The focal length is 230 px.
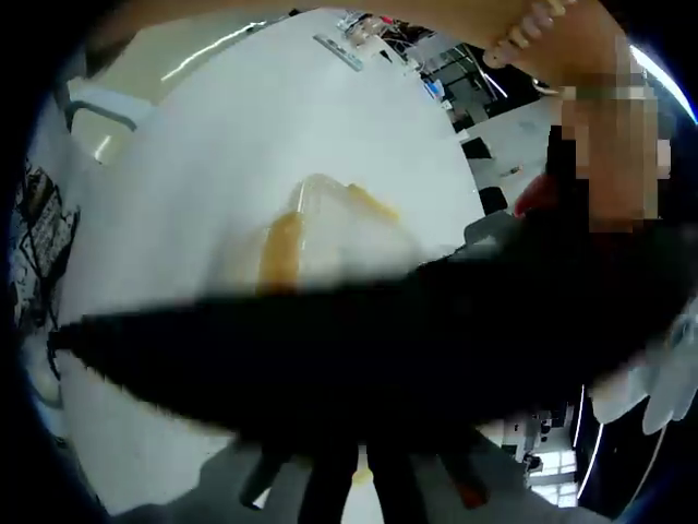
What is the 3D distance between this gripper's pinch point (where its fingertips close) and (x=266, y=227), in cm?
14.4

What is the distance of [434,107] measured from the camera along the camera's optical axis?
111.9 centimetres

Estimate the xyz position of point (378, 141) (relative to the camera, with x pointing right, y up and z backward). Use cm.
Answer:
(3.5, 23.7, -39.3)

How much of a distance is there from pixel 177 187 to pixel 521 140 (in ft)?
11.19

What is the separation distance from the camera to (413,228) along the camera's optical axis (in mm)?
388

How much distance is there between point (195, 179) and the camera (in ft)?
0.48

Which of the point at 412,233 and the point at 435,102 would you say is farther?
the point at 435,102

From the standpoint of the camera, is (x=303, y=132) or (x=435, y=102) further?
(x=435, y=102)

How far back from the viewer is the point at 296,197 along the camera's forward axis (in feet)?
0.73

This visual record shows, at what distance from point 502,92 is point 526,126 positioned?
108.0 cm

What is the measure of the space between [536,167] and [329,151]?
298.0cm

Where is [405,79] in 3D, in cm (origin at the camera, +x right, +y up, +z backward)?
(22.3, 93.6, -85.7)

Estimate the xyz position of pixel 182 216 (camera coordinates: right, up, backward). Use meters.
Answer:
(-0.136, 0.037, -0.134)

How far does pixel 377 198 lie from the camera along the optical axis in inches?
13.07

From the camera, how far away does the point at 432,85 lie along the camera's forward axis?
1.18 m

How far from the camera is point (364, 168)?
329 millimetres

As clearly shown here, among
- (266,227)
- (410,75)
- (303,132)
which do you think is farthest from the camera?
(410,75)

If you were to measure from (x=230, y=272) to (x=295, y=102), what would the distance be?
0.25 meters

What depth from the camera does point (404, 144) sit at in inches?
19.03

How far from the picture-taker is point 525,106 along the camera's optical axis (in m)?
2.05

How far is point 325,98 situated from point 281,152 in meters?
0.18

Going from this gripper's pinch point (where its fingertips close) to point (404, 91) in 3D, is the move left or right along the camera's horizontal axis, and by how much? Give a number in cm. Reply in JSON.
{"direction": "right", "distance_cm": 16.3}

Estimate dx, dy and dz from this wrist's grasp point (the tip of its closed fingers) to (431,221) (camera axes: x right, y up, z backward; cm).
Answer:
(13.6, 14.9, -33.2)

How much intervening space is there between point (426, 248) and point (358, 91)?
381 mm

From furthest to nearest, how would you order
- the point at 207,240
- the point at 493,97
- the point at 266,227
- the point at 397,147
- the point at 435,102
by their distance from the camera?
the point at 493,97, the point at 435,102, the point at 397,147, the point at 266,227, the point at 207,240
